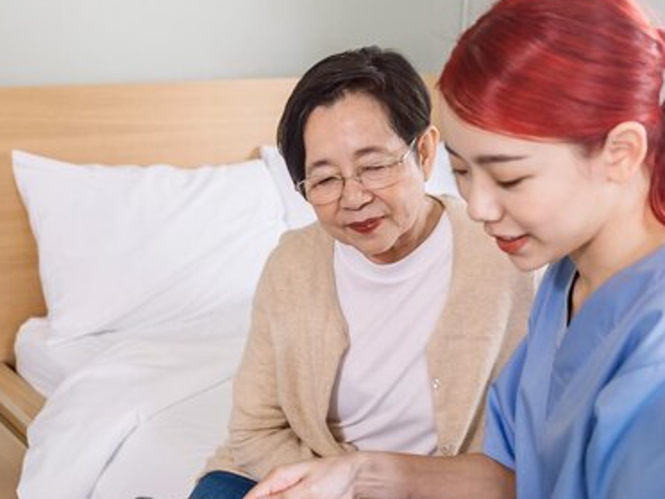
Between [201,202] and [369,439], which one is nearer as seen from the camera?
[369,439]

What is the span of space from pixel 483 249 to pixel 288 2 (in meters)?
1.58

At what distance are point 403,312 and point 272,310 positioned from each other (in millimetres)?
194

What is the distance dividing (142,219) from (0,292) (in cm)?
38

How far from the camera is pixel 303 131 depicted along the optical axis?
4.17 ft

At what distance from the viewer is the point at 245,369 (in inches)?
53.5

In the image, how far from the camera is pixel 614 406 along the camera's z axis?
74 cm

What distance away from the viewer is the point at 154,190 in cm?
214

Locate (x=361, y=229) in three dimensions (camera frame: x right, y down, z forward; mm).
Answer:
(40, -27, 1260)

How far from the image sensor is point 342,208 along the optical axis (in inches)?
49.1

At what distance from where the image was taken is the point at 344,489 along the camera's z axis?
3.41 feet

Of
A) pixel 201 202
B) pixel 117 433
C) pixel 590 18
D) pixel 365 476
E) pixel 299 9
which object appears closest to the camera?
pixel 590 18

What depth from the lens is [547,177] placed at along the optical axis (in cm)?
81

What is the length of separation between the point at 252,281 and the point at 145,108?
1.75ft

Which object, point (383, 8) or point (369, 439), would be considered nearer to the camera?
point (369, 439)

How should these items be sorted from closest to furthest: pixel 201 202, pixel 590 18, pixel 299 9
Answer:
pixel 590 18 < pixel 201 202 < pixel 299 9

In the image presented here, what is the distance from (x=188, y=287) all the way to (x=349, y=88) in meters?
0.94

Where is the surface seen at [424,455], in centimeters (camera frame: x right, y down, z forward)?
(12, 27, 119)

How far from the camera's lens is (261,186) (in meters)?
2.30

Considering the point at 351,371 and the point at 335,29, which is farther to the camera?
the point at 335,29

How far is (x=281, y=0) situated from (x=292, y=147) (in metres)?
1.46

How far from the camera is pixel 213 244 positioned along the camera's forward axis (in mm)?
2139

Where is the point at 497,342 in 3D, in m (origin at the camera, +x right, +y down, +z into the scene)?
(0.22, 0.13, 1.24)
